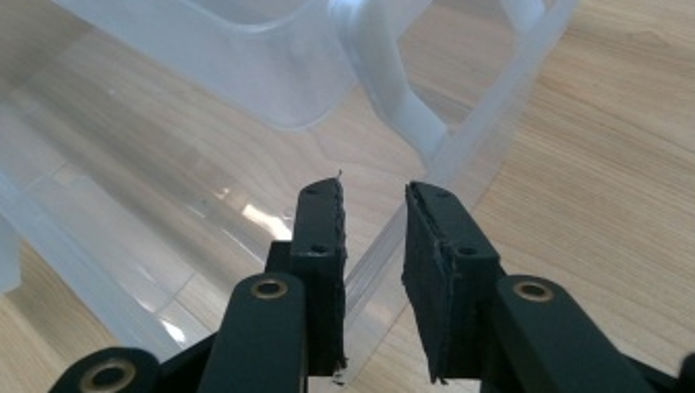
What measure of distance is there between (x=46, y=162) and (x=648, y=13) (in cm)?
37.7

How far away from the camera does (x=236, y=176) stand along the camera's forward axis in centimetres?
24.7

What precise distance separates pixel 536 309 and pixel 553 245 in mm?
155

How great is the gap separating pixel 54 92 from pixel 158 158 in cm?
11.1

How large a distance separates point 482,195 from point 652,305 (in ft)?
0.271

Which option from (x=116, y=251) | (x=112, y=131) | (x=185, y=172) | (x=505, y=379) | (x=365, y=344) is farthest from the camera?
(x=112, y=131)

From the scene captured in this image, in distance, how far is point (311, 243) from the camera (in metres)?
0.081

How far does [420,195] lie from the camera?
0.097 metres

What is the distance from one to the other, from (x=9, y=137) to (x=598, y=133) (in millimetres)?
354

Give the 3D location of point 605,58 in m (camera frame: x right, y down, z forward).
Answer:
(0.147, -0.079, 0.258)

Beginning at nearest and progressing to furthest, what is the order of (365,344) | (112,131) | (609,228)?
(365,344) → (609,228) → (112,131)

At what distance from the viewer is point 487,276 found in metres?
0.075

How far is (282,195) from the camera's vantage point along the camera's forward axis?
9.34 inches

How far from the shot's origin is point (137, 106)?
284 mm

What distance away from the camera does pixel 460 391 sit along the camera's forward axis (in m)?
0.182

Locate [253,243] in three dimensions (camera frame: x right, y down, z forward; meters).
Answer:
(-0.047, 0.023, 0.225)

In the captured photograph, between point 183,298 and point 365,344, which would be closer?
point 365,344

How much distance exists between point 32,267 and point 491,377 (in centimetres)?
25.0

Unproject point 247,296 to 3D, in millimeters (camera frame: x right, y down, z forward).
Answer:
(-15, 15, 69)

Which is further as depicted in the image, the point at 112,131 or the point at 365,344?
the point at 112,131

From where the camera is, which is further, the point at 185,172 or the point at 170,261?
the point at 185,172

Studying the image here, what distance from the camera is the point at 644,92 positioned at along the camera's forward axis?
243 mm

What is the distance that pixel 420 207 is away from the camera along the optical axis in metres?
0.094
